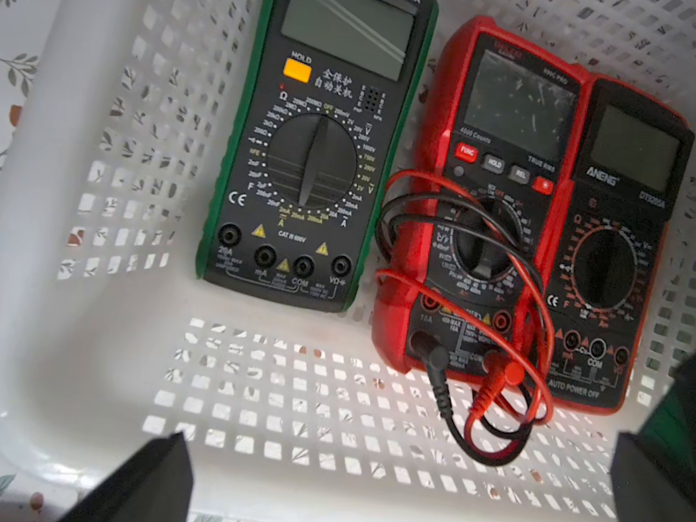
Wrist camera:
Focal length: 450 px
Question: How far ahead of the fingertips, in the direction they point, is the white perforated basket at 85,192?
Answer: Around 68 millimeters.

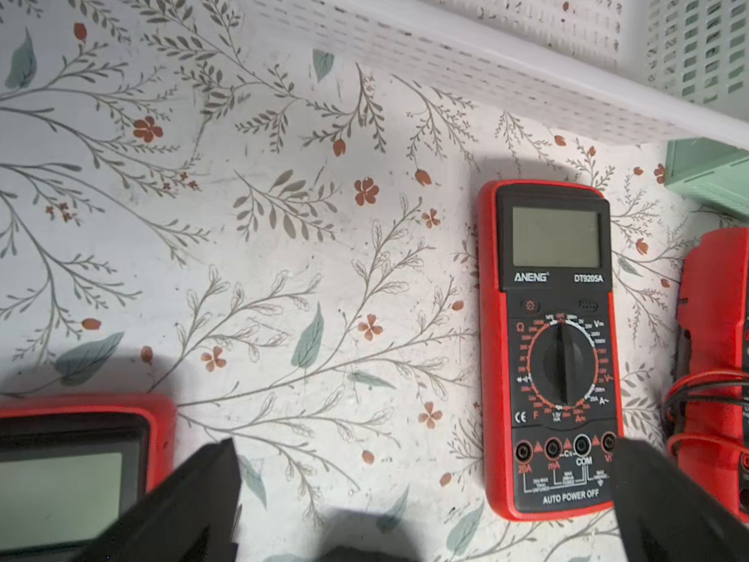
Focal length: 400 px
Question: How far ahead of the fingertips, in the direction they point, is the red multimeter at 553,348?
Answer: Around 124 millimeters.

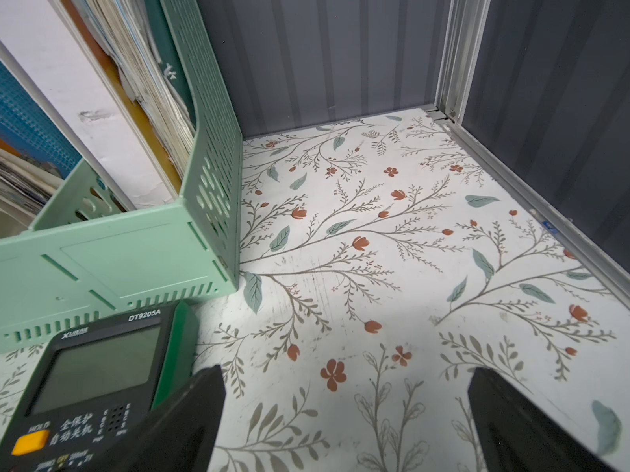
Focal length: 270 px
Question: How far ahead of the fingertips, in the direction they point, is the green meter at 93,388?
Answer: Around 39 millimeters.

